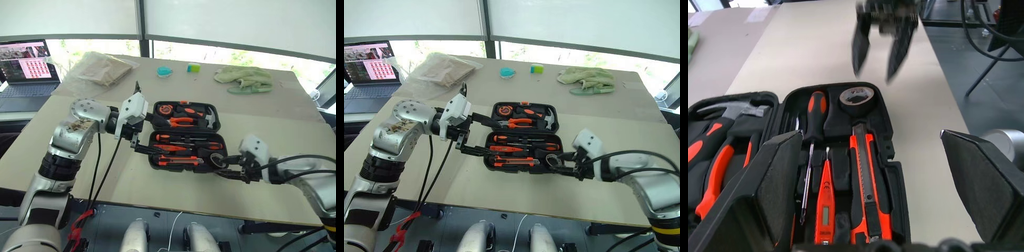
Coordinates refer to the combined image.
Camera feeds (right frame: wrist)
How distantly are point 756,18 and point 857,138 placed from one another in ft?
1.852

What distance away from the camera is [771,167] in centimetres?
6.7

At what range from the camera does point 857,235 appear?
0.589 ft

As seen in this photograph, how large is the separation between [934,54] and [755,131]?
33.4 cm

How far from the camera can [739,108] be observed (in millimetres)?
299

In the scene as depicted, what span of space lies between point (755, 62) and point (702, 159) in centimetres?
25.9

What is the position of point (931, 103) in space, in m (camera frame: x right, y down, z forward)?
(0.112, -0.035, 0.305)

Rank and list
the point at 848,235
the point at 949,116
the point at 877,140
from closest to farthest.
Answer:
the point at 848,235
the point at 877,140
the point at 949,116

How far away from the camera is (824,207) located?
0.197 m

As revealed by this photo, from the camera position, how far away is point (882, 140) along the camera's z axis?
0.774ft

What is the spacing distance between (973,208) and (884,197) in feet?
0.425

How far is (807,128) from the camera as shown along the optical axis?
0.265 m

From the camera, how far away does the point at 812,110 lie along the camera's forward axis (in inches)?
10.96

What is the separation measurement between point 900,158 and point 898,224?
0.085 m

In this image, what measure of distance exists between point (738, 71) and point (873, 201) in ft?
1.259

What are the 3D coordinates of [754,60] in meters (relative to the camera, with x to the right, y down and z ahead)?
(-0.217, -0.144, 0.441)

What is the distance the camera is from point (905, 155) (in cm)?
25.3

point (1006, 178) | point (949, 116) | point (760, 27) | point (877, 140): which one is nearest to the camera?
point (1006, 178)

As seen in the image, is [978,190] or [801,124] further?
[801,124]

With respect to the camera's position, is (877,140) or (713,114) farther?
(713,114)

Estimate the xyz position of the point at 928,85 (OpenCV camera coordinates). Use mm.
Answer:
(117, -67, 333)

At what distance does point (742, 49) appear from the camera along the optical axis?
0.481 meters
